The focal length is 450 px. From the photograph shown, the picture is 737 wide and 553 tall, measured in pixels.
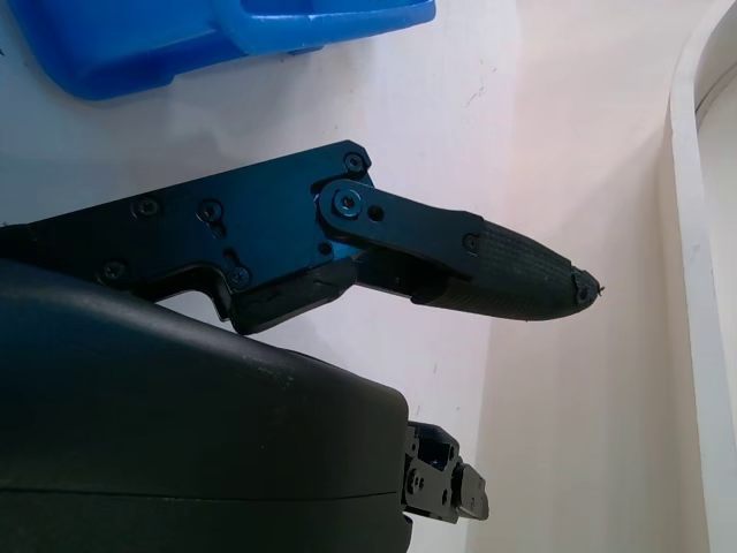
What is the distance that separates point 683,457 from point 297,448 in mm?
795

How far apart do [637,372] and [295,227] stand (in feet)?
2.863

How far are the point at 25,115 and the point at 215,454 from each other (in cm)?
12.7

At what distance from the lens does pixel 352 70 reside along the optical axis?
292 mm

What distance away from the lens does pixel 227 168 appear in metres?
0.196

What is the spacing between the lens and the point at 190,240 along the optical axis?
7.7 cm

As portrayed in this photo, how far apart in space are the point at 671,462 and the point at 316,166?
87.2cm

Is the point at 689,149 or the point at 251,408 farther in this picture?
the point at 689,149

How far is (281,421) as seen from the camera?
6.7 centimetres

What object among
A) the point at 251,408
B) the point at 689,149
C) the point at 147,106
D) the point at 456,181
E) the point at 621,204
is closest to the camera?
the point at 251,408

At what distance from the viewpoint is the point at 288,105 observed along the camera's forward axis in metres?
0.234

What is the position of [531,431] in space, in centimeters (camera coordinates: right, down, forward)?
(27.7, 27.8, 81.4)

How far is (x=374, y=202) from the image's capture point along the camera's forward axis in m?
0.088

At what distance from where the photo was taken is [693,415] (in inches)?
23.72

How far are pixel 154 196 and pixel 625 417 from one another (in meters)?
0.880

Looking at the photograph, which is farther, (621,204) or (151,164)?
(621,204)

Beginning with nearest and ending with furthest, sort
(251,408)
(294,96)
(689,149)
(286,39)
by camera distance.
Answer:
(251,408) → (286,39) → (294,96) → (689,149)

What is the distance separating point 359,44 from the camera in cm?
30.1

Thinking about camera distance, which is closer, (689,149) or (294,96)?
(294,96)

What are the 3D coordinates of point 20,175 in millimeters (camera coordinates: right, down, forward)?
(-102, -29, 128)

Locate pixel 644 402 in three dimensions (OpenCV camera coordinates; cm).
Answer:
(46.0, 21.6, 77.5)

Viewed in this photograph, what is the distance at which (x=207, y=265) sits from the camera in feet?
0.255

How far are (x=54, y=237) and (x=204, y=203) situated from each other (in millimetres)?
23
